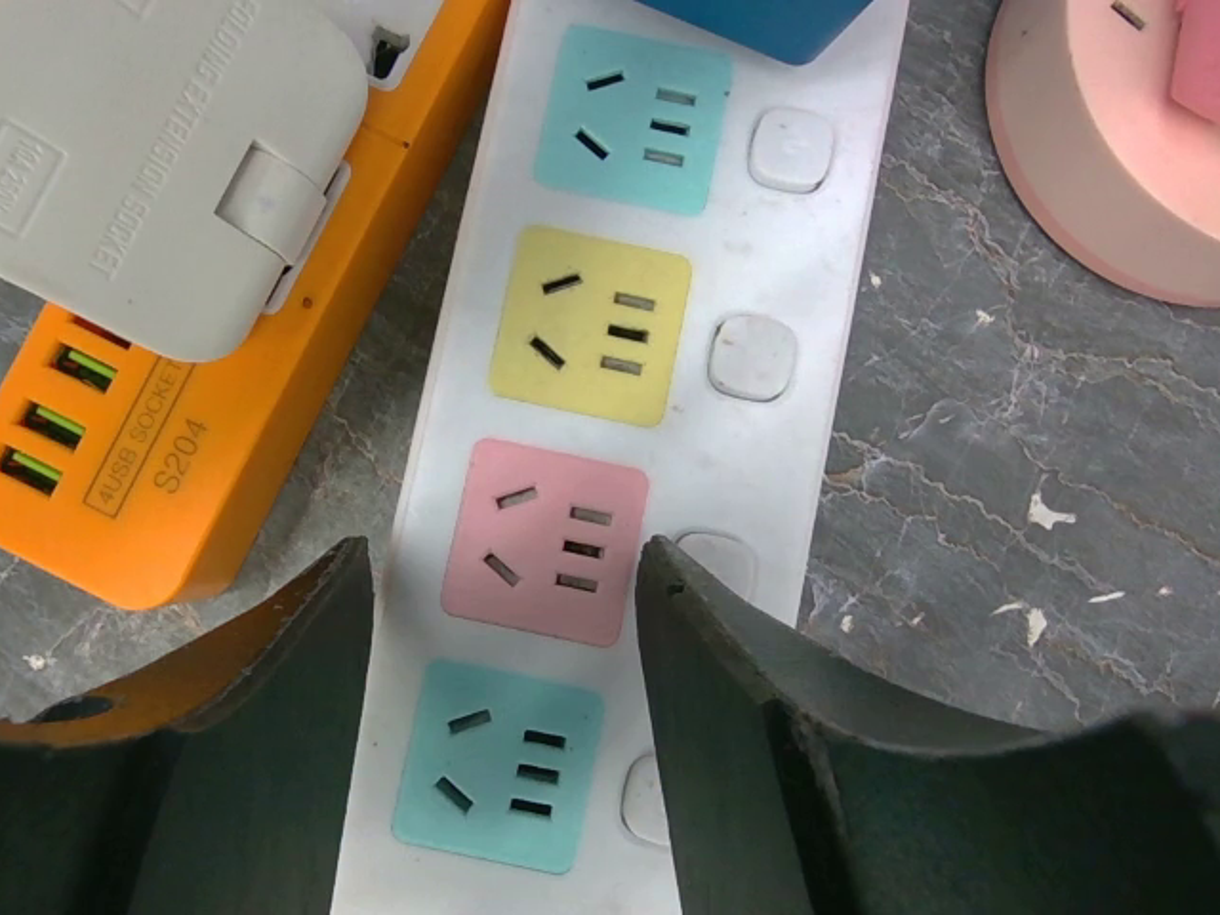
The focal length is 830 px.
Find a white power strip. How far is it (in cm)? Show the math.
Location: (490, 830)
Edges: (418, 418), (817, 492)
Apparent span = √((817 − 418)² + (492 − 418)²) = 406 px
Actual span ≈ 7.6 cm
Depth = focal length × actual span ÷ apparent span = 830 × 7.6 ÷ 406 = 15.5 cm
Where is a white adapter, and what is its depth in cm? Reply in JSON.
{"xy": [132, 132], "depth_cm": 12.4}
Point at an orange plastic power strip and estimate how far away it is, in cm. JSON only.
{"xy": [132, 452], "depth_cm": 15.4}
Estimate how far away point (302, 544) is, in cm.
18.4
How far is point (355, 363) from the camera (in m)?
0.187
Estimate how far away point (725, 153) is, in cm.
15.9
